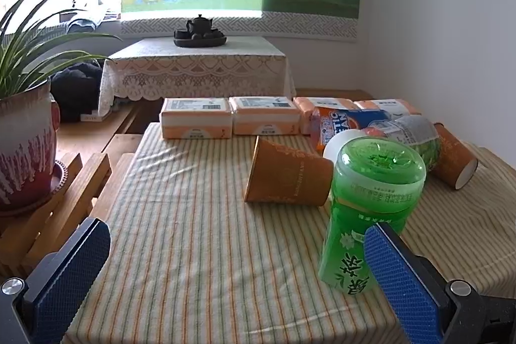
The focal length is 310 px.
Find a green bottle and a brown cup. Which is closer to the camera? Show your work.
Green bottle: at (379, 175), depth ≈ 17.6 cm
Brown cup: at (284, 175), depth ≈ 30.0 cm
Depths: 17.6 < 30.0
Answer: green bottle
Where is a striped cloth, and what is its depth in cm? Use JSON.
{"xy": [207, 295], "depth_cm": 21.7}
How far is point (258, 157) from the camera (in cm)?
30.0
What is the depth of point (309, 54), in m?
1.83
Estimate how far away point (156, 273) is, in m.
0.23
